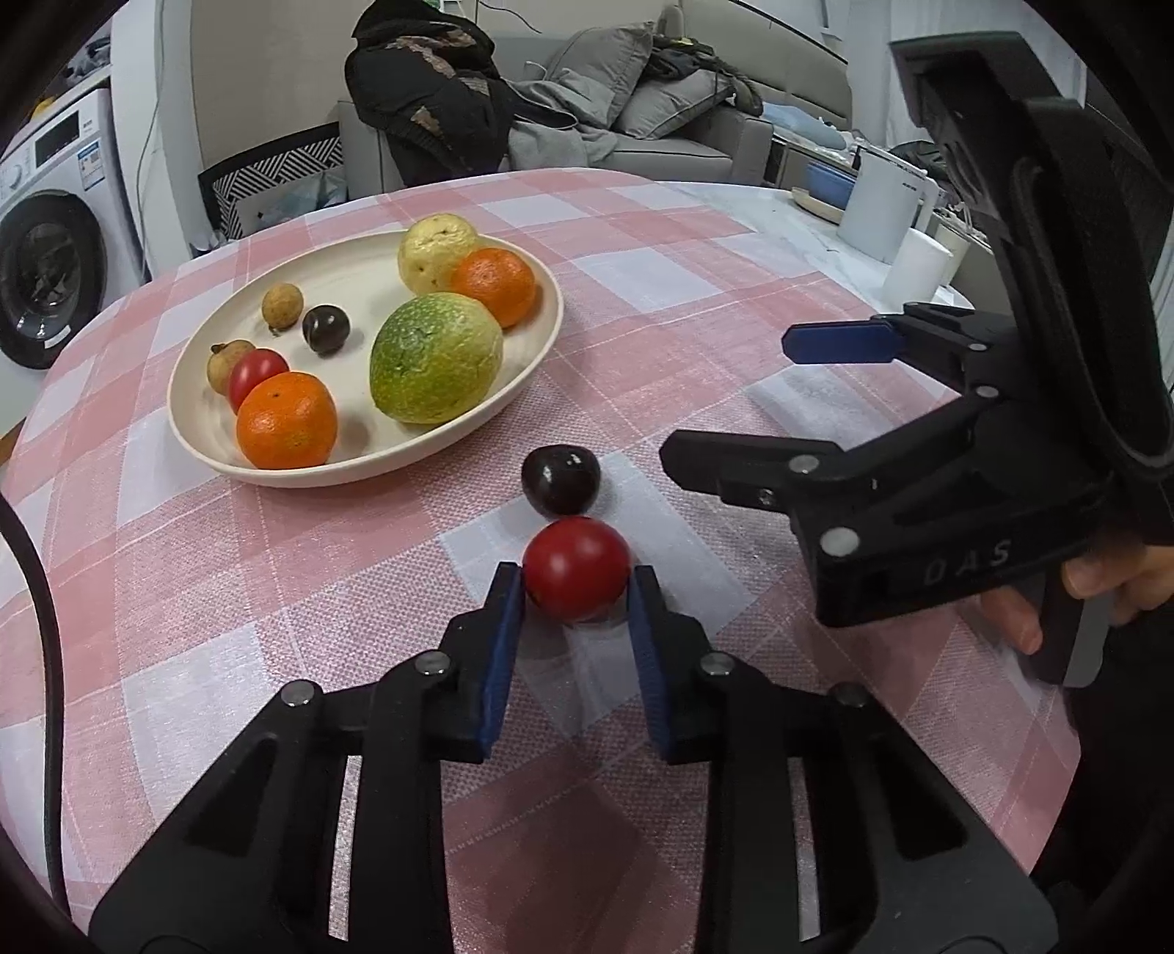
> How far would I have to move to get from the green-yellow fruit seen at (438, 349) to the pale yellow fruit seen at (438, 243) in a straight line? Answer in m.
0.094
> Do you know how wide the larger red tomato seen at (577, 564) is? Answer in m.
0.028
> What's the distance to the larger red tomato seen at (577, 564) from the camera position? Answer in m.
0.115
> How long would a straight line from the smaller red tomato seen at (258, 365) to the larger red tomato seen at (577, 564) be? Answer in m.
0.149
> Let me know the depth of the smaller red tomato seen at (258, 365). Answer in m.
0.149
